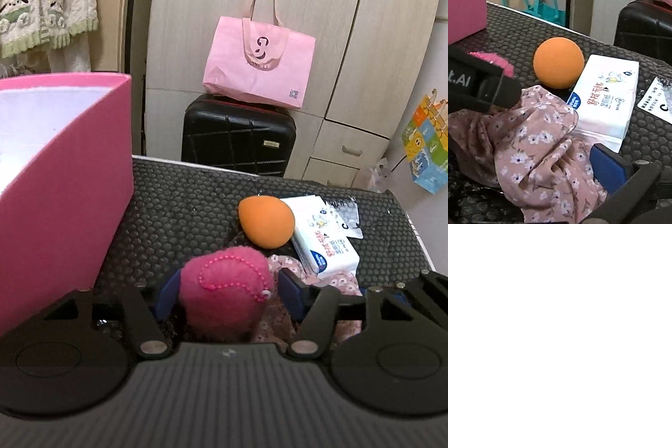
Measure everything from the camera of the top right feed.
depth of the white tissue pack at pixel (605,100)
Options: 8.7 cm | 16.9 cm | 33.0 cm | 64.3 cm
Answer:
16.9 cm
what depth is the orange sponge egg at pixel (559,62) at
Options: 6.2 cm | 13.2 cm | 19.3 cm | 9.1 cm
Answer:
19.3 cm
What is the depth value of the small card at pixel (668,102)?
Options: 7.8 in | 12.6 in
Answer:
7.8 in
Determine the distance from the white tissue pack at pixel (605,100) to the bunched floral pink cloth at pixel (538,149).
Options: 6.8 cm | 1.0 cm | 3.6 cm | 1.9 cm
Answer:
6.8 cm
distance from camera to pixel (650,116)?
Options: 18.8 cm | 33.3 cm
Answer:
18.8 cm
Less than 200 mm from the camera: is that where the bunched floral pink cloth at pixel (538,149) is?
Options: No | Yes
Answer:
Yes
